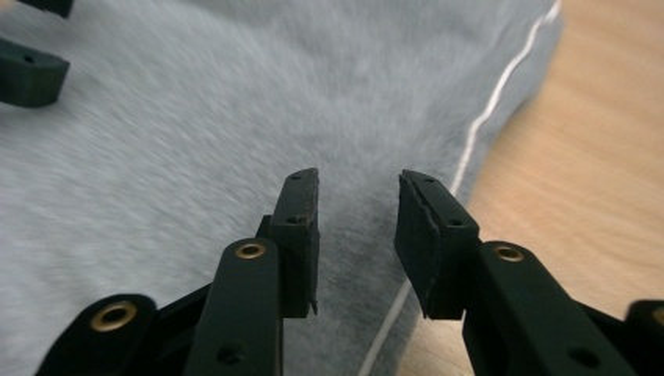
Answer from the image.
Estimate depth: the spot at pixel [580, 290]. No need to be exact. roughly 12 cm
distance camera the spot at pixel [49, 226]
No need to be exact. roughly 10 cm
What is the distance between the camera and the spot at pixel [627, 30]? No need to be exact. roughly 18 cm
Is the spot at pixel [351, 166] more distant from the camera than 5 cm? (Y/N) Y
